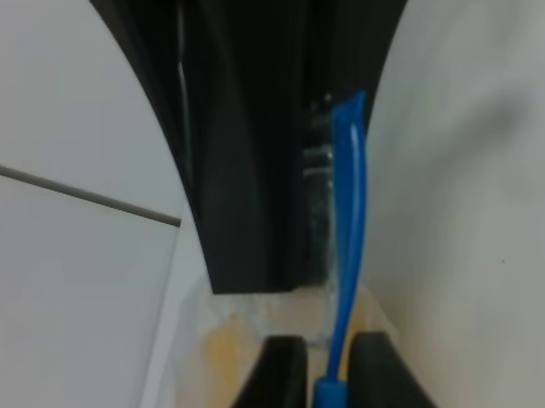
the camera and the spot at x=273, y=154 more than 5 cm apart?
yes
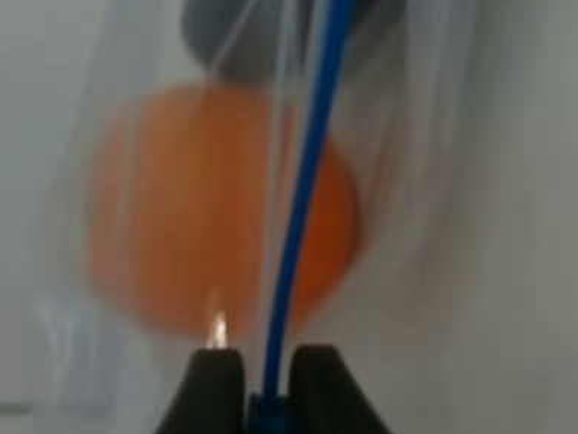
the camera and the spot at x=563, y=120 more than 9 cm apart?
yes
